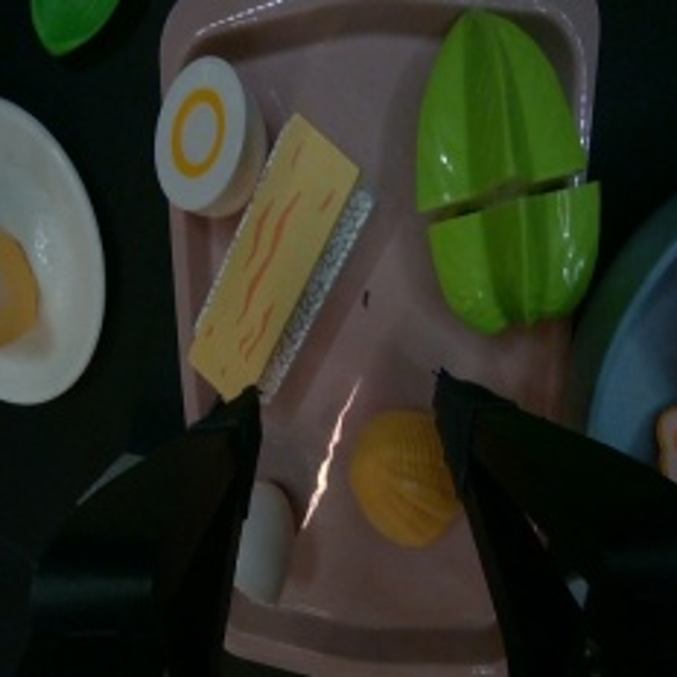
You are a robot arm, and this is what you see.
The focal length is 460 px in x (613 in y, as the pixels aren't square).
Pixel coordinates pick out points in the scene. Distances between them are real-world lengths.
The spot at pixel (x=319, y=109) lies at a distance from the spot at pixel (x=164, y=267) of about 9 centimeters.
The direct distance between the spot at pixel (x=173, y=374) and the spot at pixel (x=334, y=100) works out to 12 centimeters.
The distance between the lens and the spot at pixel (x=334, y=100) is 17 centimeters.
From the viewpoint, the spot at pixel (x=161, y=231) is farther than the spot at pixel (x=319, y=109) by approximately 3 centimeters.
